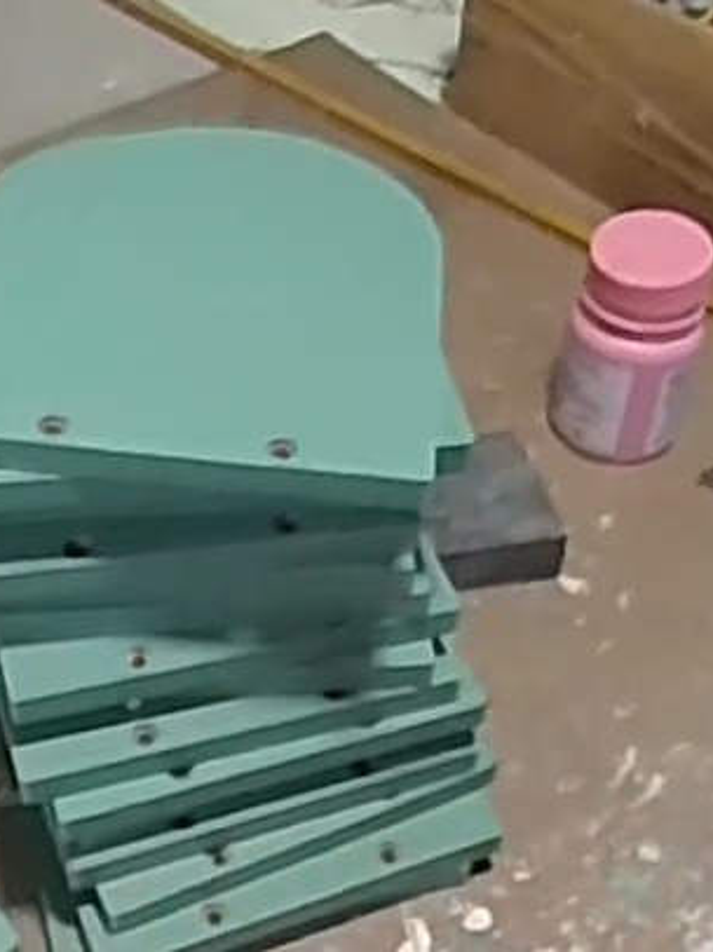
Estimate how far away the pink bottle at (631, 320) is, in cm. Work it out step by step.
Endpoints: (667, 210), (597, 461)
Actual size ≈ 11.5 cm
Size in the image = √((667 - 597)² + (461 - 210)²) = 261 px
Focal length ≈ 1550 px
Depth = focal length × actual size / size in the image = 1550 × 11.5 / 261 = 68.3 cm
